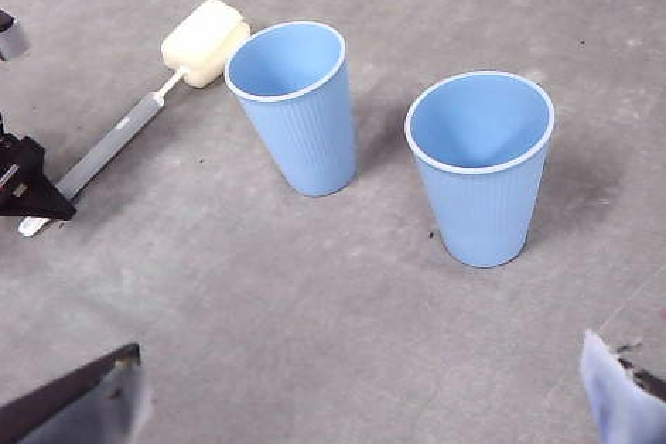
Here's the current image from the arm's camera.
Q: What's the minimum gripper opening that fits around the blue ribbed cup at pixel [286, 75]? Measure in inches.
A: 2.8
